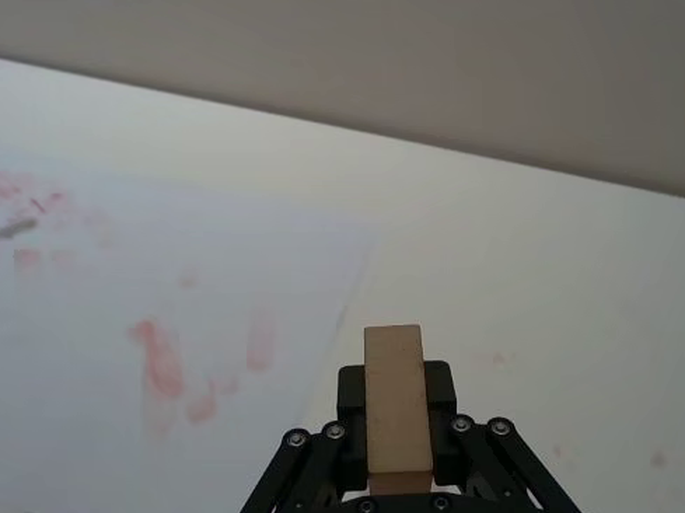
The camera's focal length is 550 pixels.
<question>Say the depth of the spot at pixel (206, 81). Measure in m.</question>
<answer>About 0.440 m from the camera.</answer>
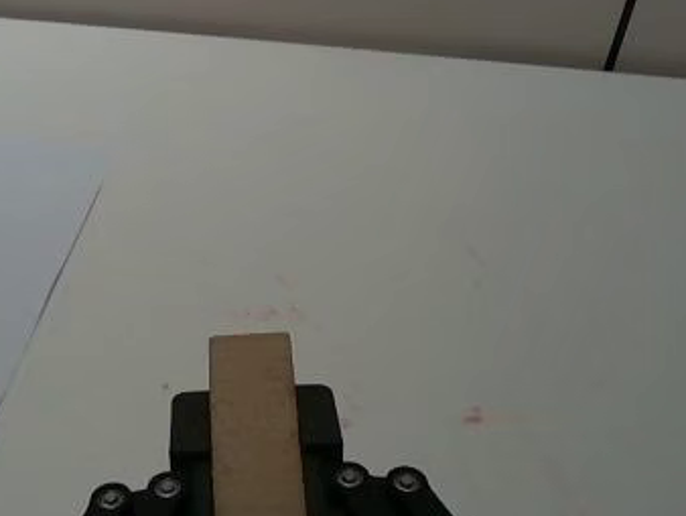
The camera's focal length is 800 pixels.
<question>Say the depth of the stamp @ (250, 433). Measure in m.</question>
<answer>About 0.153 m from the camera.</answer>
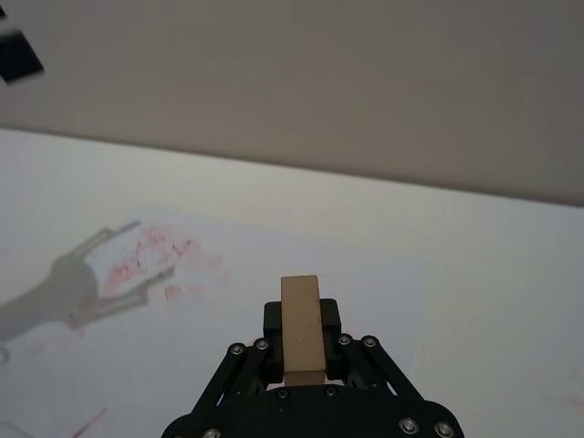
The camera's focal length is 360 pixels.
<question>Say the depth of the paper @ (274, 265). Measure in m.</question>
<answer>About 0.299 m from the camera.</answer>
